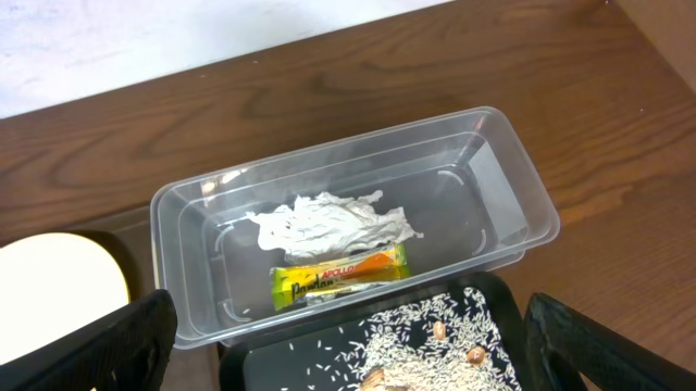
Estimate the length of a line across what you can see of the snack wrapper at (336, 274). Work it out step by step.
Real span ~ 13.3 cm
Edge pixels: (271, 290), (405, 258)
Span in pixels = sqrt((405 - 271)**2 + (290 - 258)**2) = 138 px
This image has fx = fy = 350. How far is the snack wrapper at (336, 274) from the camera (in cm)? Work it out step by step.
Distance from the camera = focal length * real span / span in pixels = 350 * 13.3 / 138 = 33.7 cm
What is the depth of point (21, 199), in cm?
40.2
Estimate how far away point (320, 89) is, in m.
0.458
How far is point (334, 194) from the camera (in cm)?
38.6
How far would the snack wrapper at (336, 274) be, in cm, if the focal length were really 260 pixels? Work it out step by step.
Distance from the camera = focal length * real span / span in pixels = 260 * 13.3 / 138 = 25.1 cm
